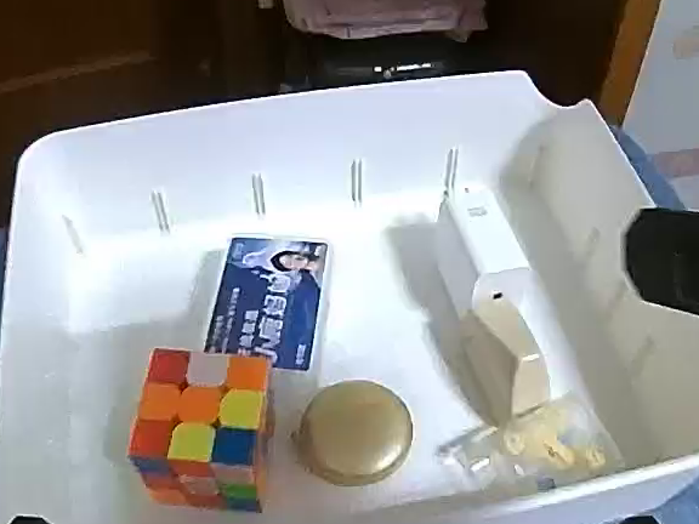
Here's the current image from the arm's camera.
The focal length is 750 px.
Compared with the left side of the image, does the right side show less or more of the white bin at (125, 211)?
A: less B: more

A

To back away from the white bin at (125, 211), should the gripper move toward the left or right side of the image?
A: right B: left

A

